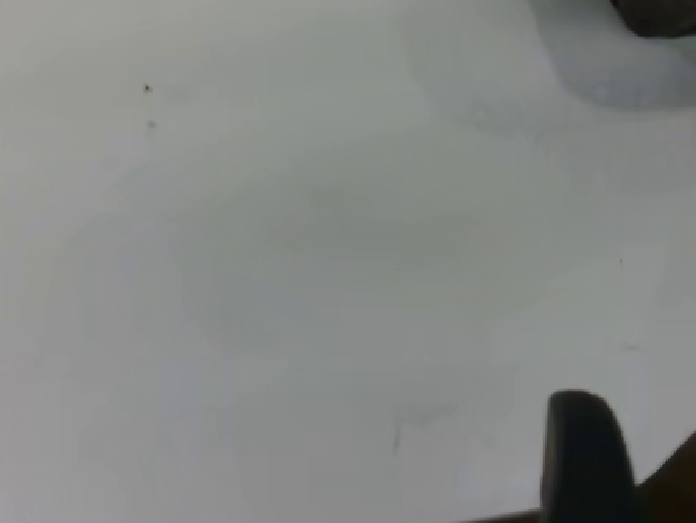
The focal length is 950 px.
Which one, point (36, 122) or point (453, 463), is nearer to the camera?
point (453, 463)

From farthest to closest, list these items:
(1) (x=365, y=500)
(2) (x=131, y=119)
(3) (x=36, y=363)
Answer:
1. (2) (x=131, y=119)
2. (3) (x=36, y=363)
3. (1) (x=365, y=500)

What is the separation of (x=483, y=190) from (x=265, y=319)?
119 mm

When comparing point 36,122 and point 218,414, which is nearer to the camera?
point 218,414

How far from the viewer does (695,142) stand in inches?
17.69

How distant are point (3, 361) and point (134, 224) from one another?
82mm

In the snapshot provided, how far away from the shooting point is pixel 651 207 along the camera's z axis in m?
0.439

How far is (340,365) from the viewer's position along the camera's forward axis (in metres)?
0.425

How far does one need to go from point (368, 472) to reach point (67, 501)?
126mm

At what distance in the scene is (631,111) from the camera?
457 millimetres

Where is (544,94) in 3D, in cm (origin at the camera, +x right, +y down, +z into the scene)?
(9.7, -8.3, 46.4)

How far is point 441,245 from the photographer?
44.1 centimetres

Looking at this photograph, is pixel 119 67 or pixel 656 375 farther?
pixel 119 67

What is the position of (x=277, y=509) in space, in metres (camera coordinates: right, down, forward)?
(-0.029, 0.104, 0.405)

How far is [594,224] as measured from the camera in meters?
0.439

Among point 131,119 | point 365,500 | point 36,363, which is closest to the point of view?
point 365,500

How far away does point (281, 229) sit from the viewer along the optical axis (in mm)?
449

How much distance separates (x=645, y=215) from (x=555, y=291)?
0.190ft

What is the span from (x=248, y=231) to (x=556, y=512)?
1.193 ft

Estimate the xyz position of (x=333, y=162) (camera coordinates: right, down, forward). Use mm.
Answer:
(-7, -48, 460)

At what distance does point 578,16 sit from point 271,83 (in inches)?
6.26

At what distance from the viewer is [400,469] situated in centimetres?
40.7

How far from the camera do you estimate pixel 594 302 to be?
42.6 centimetres
